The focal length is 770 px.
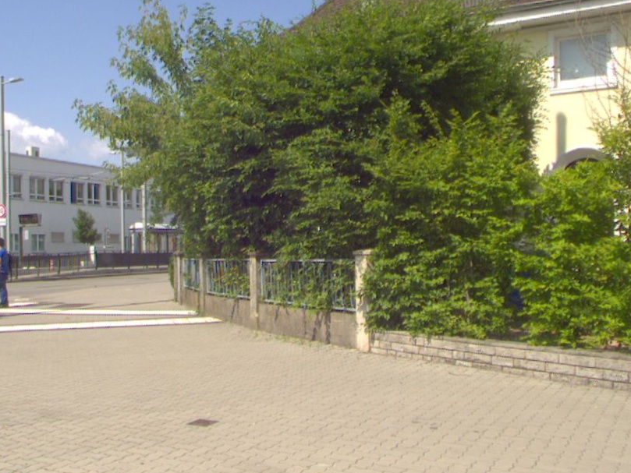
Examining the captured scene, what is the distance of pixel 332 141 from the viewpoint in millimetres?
9880

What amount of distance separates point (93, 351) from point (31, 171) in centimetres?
6315

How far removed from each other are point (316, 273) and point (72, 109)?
283 inches

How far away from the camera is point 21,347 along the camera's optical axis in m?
10.8

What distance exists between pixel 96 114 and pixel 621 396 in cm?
1178

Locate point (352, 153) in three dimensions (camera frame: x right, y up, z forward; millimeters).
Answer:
(445, 1011, 9789)

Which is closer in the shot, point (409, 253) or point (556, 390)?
point (556, 390)

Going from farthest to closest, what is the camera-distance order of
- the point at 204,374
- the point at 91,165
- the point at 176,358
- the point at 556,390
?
the point at 91,165
the point at 176,358
the point at 204,374
the point at 556,390

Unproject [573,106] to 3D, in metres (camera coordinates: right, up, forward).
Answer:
(5.57, 2.72, 17.51)

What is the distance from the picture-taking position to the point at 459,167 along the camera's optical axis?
8725 mm

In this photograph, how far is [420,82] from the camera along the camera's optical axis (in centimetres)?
964

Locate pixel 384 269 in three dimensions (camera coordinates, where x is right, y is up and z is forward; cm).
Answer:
(83, -38, 942)

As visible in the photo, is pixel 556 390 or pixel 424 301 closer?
pixel 556 390

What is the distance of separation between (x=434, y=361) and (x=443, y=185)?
6.23 ft

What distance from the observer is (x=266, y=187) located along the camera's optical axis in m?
12.2

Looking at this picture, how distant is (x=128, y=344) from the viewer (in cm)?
1098

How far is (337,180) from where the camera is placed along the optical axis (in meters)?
9.90

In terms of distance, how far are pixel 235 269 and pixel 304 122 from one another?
408 cm

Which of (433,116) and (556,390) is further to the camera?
(433,116)

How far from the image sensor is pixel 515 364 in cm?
791

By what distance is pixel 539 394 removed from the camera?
23.1 ft

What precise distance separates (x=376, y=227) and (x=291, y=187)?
57.0 inches

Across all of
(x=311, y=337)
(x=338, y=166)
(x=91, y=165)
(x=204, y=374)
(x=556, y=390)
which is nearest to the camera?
(x=556, y=390)
